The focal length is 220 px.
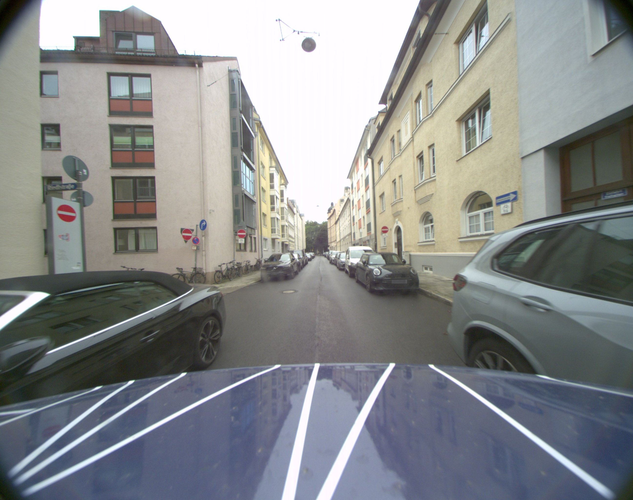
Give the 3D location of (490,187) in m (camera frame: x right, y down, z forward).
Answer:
(5.74, -2.16, 7.37)

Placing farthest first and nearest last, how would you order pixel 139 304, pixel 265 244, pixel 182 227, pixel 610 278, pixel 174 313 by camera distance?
pixel 265 244 > pixel 182 227 > pixel 174 313 > pixel 139 304 > pixel 610 278

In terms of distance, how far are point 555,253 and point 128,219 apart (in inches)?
594

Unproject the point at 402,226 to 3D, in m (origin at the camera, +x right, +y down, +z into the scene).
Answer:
(5.88, -1.79, 15.36)

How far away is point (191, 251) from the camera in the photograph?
11556mm

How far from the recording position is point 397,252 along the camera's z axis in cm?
1711

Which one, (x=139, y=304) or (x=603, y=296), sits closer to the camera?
(x=603, y=296)

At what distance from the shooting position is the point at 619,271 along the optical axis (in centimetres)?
121

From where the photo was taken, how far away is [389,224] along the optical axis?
1818 centimetres

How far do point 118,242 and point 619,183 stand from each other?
60.5ft

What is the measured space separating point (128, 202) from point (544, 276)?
15350 millimetres

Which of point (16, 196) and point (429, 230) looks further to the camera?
point (429, 230)

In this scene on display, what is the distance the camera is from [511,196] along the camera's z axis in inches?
259

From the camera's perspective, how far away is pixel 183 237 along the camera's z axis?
10877mm

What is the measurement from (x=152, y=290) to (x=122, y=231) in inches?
479

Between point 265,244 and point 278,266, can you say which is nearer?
point 278,266

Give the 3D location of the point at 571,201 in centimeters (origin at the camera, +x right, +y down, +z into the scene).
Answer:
(612, -123, 537)

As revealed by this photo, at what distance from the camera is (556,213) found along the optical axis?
5.52 meters

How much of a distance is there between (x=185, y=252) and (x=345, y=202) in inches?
1671

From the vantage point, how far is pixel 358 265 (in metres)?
10.2

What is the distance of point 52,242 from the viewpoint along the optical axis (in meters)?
4.86

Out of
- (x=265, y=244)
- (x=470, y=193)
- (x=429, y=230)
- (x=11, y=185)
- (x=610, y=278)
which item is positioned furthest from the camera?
(x=265, y=244)

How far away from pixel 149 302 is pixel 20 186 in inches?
196
